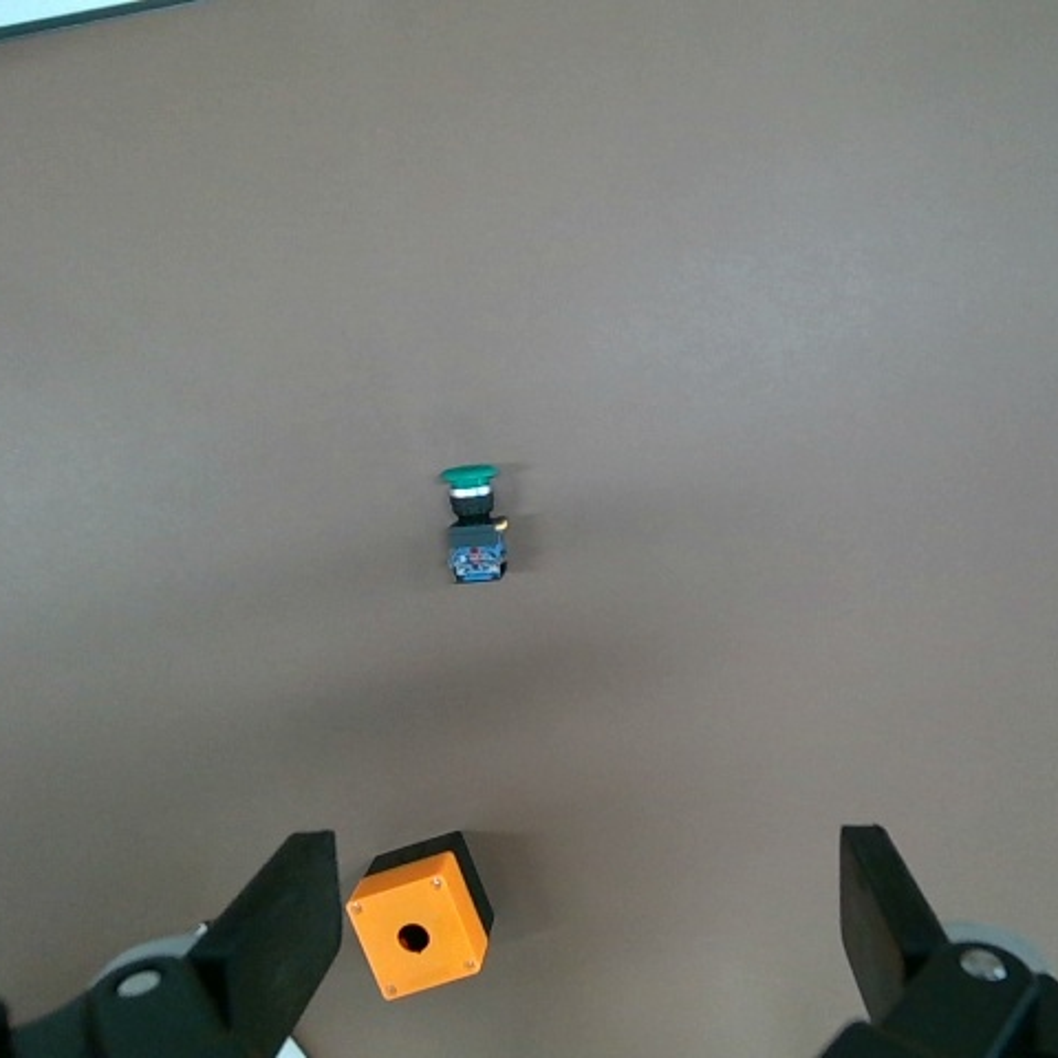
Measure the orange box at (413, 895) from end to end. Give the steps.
Physical size ~ 9.8 cm
Endpoints: (398, 849), (442, 981)
Size in the image = sqrt((442 - 398)**2 + (981 - 849)**2) = 139 px
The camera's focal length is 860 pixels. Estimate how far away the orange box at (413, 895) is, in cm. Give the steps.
Depth = focal length * physical size / size in the image = 860 * 9.8 / 139 = 60.6 cm
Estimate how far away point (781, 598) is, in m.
0.618
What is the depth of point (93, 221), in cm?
57.5
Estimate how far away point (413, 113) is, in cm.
56.6
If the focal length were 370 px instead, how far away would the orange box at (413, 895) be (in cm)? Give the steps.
Depth = focal length * physical size / size in the image = 370 * 9.8 / 139 = 26.1 cm
